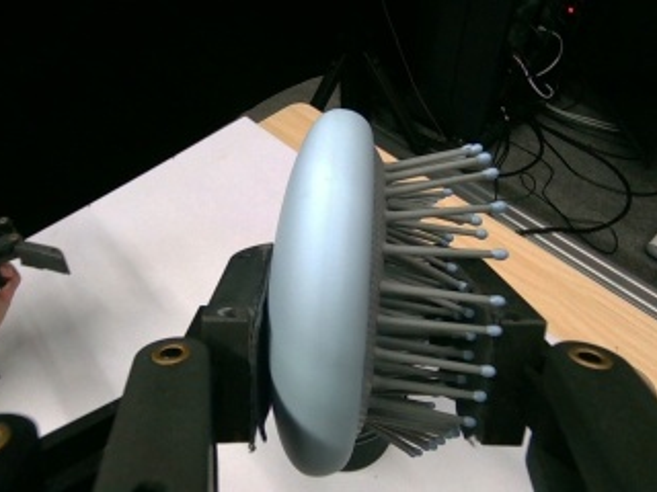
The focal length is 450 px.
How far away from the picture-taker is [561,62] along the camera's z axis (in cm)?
149.4

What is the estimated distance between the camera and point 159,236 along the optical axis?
51.1 cm

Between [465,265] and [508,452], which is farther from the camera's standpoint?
[508,452]

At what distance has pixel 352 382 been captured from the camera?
0.070 meters

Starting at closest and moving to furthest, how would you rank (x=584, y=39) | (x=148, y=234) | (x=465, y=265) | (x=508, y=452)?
(x=465, y=265) < (x=508, y=452) < (x=148, y=234) < (x=584, y=39)

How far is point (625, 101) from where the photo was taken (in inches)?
55.02

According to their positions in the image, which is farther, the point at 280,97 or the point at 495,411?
the point at 280,97

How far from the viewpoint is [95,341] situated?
0.433m

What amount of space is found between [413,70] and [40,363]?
134.0 cm

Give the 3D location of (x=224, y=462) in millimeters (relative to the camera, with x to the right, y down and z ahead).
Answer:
(-85, 177, 359)

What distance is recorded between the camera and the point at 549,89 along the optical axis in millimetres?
1465

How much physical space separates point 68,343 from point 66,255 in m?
0.119

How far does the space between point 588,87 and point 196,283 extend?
162.4cm

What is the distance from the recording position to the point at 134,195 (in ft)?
1.819

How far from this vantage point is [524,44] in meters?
1.400

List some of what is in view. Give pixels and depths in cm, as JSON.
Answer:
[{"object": "hairbrush", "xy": [325, 298], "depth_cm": 6.7}, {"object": "bristles", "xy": [436, 269], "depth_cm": 9.1}]

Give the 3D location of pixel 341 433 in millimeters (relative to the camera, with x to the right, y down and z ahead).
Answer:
(2, 31, 73)

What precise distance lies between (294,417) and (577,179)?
1626 millimetres
